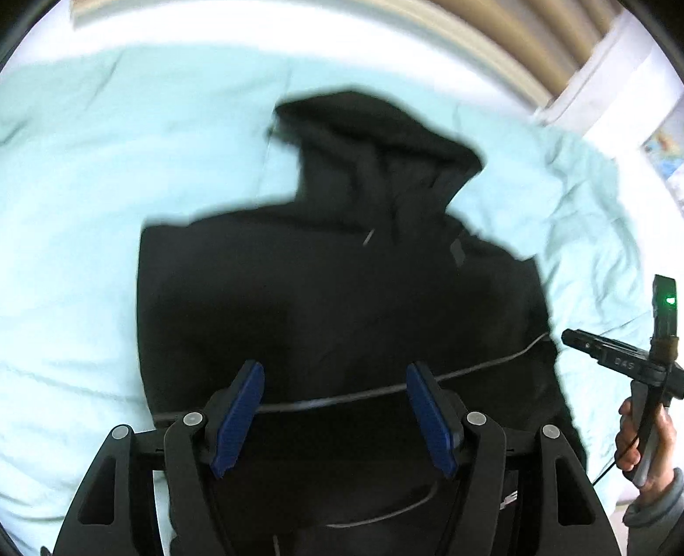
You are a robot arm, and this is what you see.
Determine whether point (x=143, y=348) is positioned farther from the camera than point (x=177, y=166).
nope

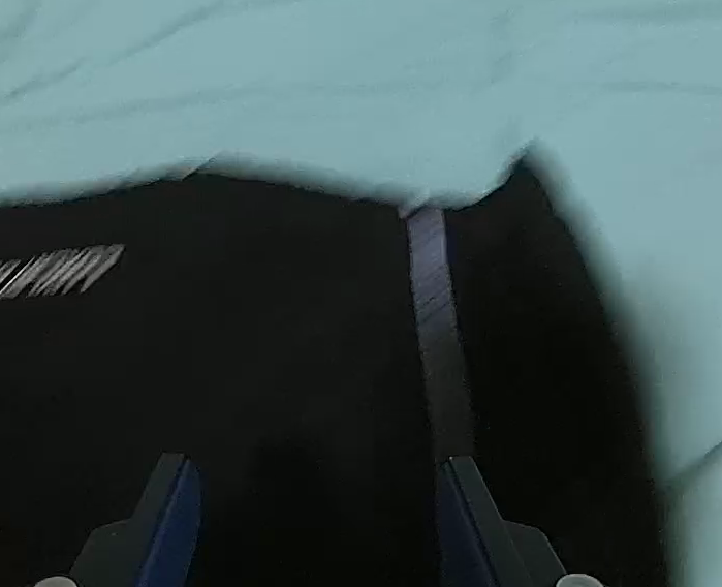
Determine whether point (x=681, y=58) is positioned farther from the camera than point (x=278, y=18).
nope

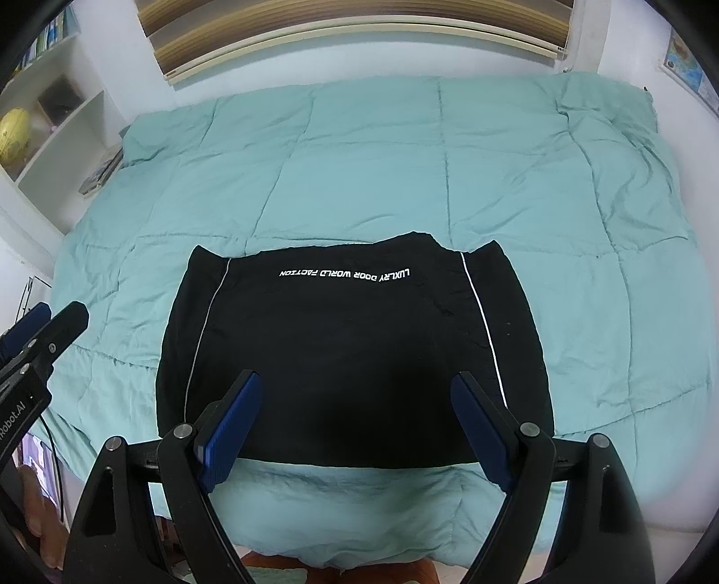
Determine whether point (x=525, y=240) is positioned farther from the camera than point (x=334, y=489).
yep

